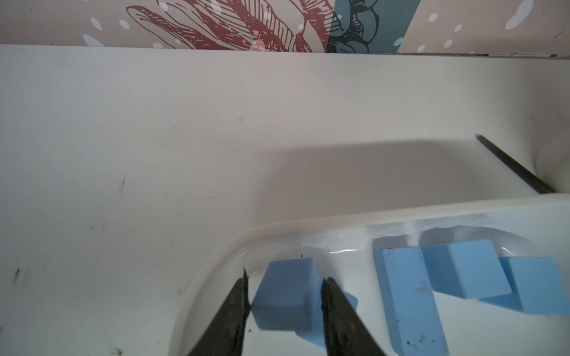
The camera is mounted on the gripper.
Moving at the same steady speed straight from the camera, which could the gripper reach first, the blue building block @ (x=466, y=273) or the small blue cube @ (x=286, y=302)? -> the small blue cube
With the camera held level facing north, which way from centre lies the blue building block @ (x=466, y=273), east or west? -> east
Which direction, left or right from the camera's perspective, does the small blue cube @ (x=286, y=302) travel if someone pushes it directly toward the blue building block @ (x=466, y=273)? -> right
